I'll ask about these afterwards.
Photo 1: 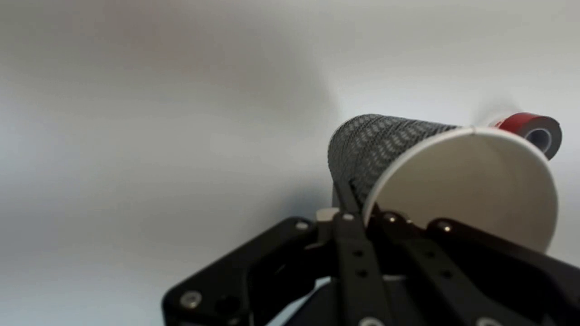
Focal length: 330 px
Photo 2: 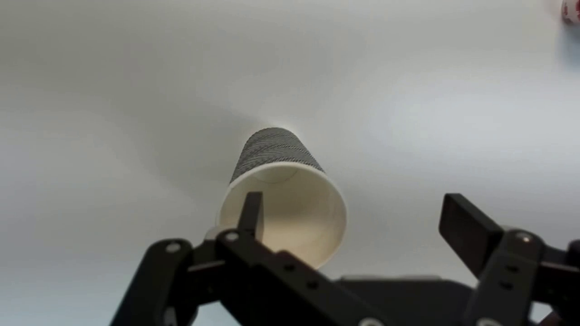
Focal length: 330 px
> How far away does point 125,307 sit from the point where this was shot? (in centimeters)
About 8 cm.
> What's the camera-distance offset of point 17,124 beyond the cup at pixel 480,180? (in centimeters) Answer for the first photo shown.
About 14 cm.
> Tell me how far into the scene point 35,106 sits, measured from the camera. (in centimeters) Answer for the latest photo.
About 29 cm.
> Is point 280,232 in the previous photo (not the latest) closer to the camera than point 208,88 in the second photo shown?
Yes.
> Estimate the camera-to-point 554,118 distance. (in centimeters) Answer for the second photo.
About 36 cm.
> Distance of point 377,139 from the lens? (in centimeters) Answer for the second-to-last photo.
About 17 cm.
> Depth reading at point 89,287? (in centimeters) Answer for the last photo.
About 37 cm.
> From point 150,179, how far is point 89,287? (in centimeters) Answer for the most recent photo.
About 15 cm.
